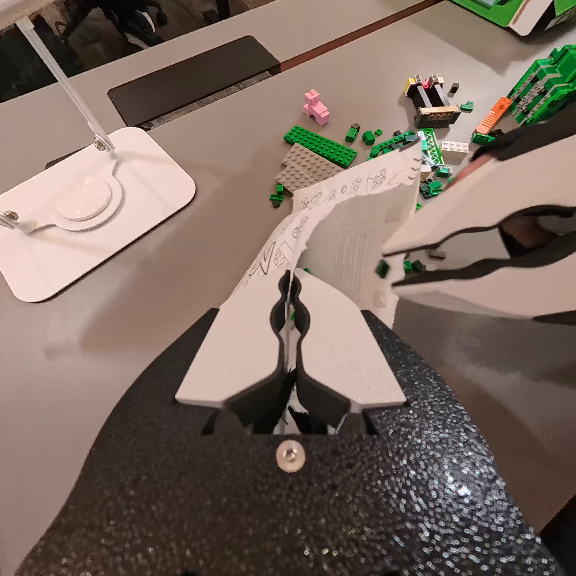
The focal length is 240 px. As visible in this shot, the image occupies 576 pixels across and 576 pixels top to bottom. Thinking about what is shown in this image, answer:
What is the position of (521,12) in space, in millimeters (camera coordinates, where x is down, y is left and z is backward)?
(-430, -364, -377)

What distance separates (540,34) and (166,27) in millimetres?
2252

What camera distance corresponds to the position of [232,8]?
1.73 metres

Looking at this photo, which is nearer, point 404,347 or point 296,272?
point 404,347

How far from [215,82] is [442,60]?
35.9cm

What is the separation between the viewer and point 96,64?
1525 mm

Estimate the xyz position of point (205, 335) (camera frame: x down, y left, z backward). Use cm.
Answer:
(1.6, 2.9, -8.4)

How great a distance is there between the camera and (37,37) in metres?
0.20

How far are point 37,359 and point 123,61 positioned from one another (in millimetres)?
464

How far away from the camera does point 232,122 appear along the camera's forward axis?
1.123 feet

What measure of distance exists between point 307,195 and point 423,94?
27.1 cm

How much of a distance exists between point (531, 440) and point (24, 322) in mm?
491

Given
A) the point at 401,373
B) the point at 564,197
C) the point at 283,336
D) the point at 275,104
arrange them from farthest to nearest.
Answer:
the point at 275,104 > the point at 283,336 > the point at 564,197 > the point at 401,373

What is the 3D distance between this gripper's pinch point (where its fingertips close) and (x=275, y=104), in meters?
0.34

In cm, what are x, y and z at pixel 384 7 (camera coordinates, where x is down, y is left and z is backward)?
(-50.3, -17.2, -43.3)

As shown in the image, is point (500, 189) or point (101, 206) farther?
point (101, 206)

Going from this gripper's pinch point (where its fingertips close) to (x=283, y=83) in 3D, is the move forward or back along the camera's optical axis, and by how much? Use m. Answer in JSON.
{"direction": "forward", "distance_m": 0.226}

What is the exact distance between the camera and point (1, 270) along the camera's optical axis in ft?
0.87

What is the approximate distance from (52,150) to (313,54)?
0.42 metres

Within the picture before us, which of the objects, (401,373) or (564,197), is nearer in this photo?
(401,373)

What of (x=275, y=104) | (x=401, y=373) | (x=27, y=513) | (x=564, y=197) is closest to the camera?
(x=401, y=373)

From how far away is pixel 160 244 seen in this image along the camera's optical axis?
0.912 ft

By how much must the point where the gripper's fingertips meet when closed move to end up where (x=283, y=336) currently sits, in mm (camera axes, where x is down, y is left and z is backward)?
(40, 3, -11)

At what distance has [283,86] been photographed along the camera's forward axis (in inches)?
14.45

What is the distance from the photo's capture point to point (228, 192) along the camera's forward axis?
11.88 inches

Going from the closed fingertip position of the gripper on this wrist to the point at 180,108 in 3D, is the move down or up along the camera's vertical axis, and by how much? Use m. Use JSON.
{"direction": "up", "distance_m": 0.256}

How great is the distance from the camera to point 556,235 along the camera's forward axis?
129mm
